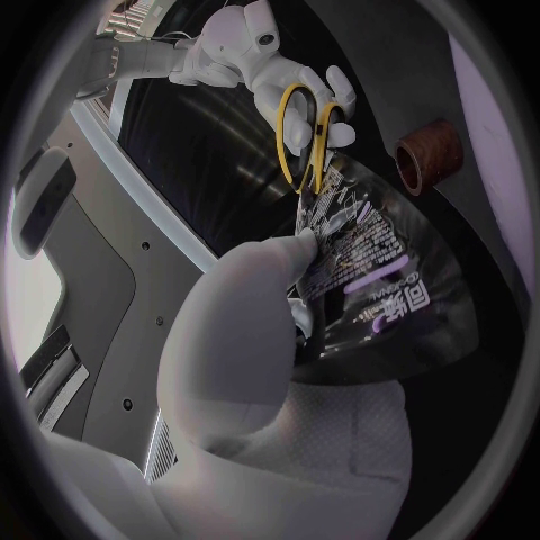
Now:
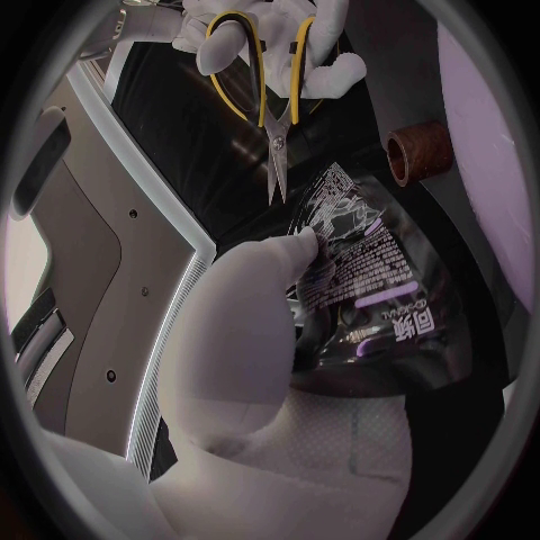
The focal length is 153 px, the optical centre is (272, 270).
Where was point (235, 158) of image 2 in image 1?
[242, 183]
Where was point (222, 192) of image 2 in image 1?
[231, 218]
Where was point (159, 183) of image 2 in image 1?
[169, 214]
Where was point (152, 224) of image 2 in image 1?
[164, 254]
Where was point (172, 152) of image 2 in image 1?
[180, 183]
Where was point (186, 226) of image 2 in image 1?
[198, 254]
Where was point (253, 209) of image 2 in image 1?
[263, 232]
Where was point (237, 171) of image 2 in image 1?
[245, 196]
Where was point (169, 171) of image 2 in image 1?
[178, 202]
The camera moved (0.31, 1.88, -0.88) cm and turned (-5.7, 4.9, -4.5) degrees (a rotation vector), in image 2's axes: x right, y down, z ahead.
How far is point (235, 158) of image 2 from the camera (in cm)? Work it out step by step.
In image 1: (242, 183)
Lens distortion: too large to triangulate
Estimated depth: about 104.9 cm
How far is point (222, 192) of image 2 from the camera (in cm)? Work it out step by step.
In image 1: (231, 218)
Lens distortion: too large to triangulate
Estimated depth: about 125.2 cm
